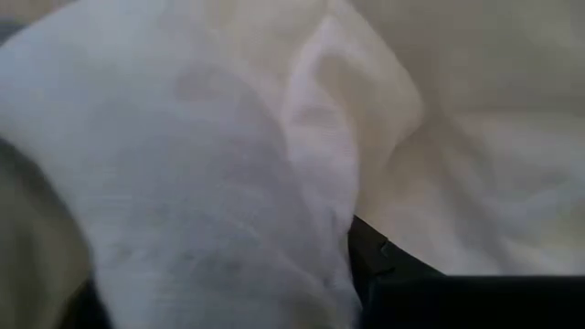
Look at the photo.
**Find which of the point at (398, 274) and the point at (556, 291) lies farther from the camera. Answer in a sentence.**
Of the point at (398, 274) and the point at (556, 291), the more distant from the viewpoint is the point at (398, 274).

**I'd like the distance from the camera to the point at (115, 313). Answer in a sentence.**
The point at (115, 313) is at a depth of 3.7 centimetres.

**So how far is the point at (398, 274) from the point at (556, 291)? Answer in a sentence.**
The distance of the point at (398, 274) from the point at (556, 291) is about 2.7 centimetres.

**Give me the range from the camera to the point at (132, 313). Answer in a sentence.**
The point at (132, 313) lies at roughly 3.7 centimetres from the camera.

**Distance of the point at (132, 313) relative to the point at (115, 313)? Answer in a sentence.**
Measured in 3D, the distance from the point at (115, 313) to the point at (132, 313) is 0.2 centimetres.

